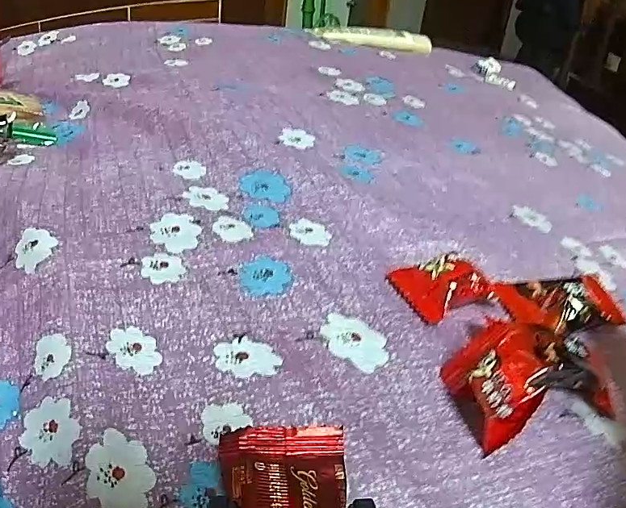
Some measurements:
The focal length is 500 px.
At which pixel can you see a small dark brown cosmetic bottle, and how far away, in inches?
The camera can't see the small dark brown cosmetic bottle from here.
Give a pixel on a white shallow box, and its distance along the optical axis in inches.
I don't see any white shallow box in this image.
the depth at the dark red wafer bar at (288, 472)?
Around 4.2 in
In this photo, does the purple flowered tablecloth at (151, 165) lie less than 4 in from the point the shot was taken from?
No
